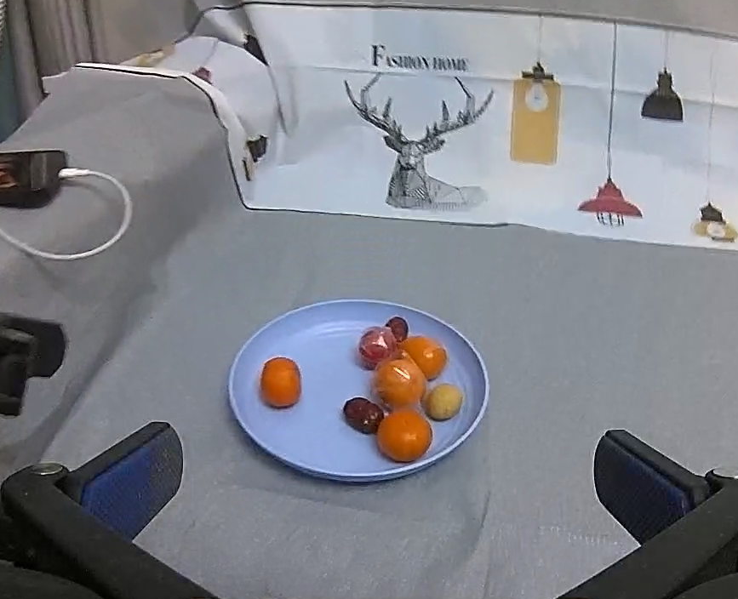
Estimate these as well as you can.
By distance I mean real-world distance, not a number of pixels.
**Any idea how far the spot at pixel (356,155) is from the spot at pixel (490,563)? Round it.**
The estimated distance from the spot at pixel (490,563) to the spot at pixel (356,155) is 56 cm.

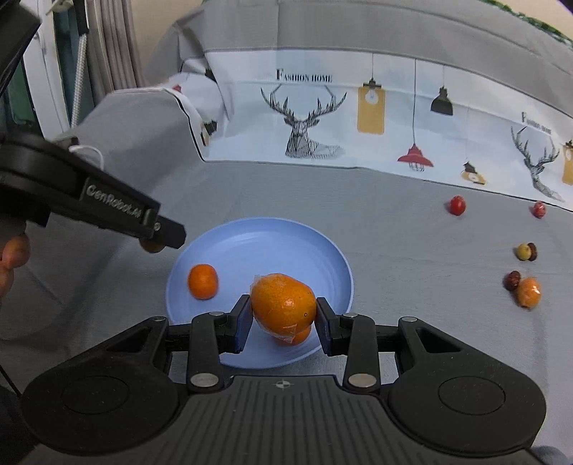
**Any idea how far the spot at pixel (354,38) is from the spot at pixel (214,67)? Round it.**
The estimated distance from the spot at pixel (214,67) to the spot at pixel (354,38) is 32 cm.

